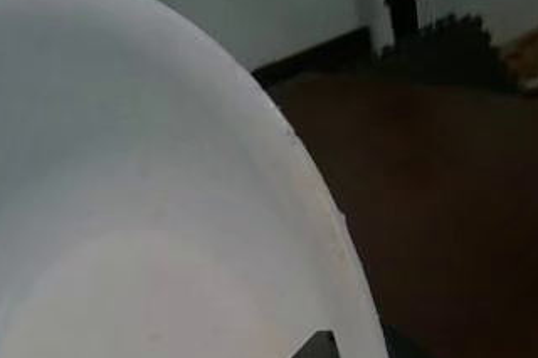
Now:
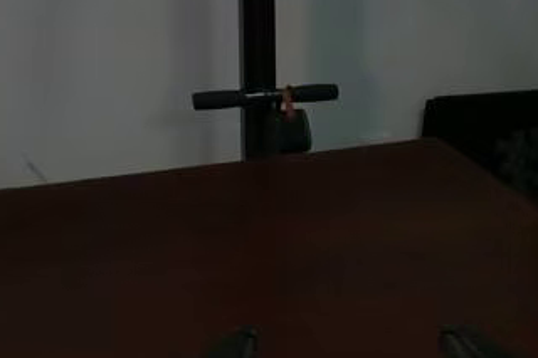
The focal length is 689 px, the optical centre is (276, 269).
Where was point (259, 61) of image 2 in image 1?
hidden
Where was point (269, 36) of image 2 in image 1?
hidden
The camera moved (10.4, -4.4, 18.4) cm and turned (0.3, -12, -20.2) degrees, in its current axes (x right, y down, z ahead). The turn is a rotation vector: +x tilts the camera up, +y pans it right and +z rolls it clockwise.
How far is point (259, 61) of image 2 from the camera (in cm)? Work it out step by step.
Match in image 1: hidden, so can't triangulate
Depth ≈ 114.8 cm
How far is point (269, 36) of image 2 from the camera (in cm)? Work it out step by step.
Match in image 1: hidden, so can't triangulate
Depth ≈ 113.2 cm
